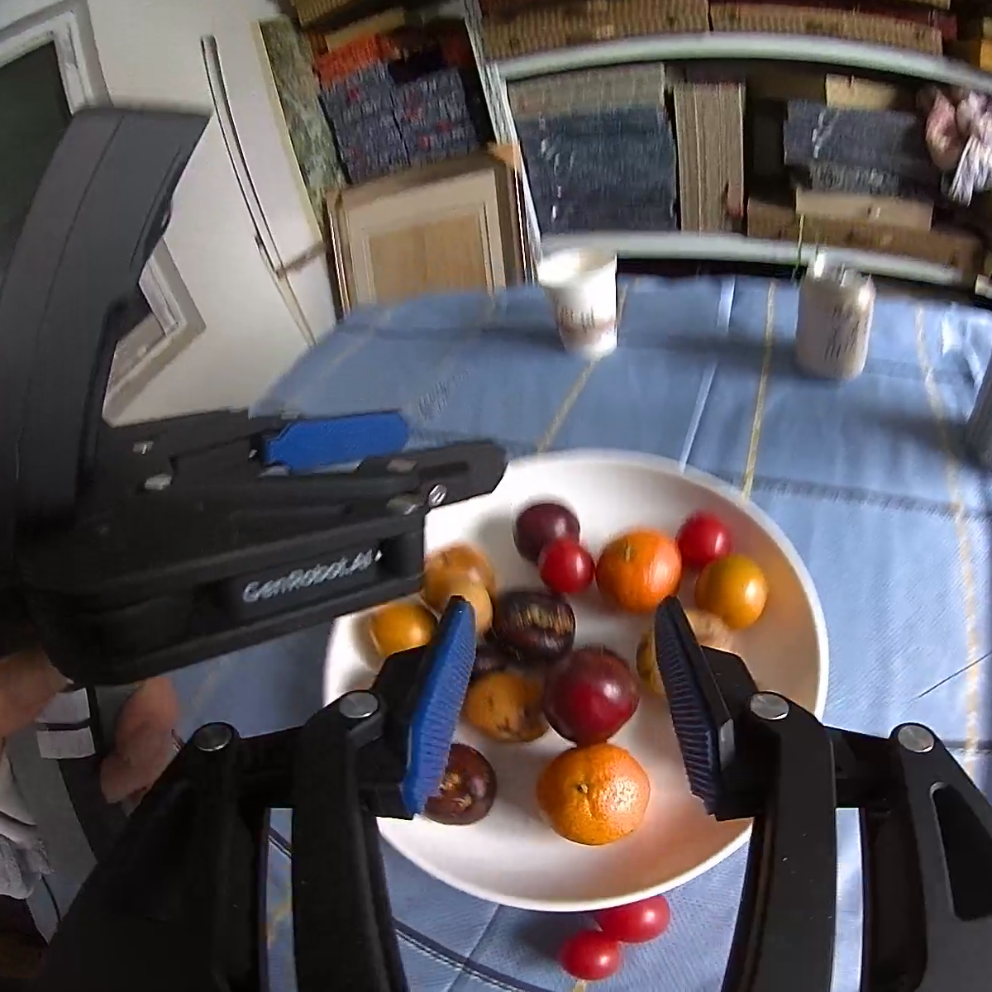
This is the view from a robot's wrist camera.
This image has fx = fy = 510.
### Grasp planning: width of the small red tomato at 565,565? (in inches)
~1.1 inches

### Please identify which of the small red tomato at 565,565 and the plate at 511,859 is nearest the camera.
The plate

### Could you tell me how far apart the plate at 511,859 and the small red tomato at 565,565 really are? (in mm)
~150 millimetres

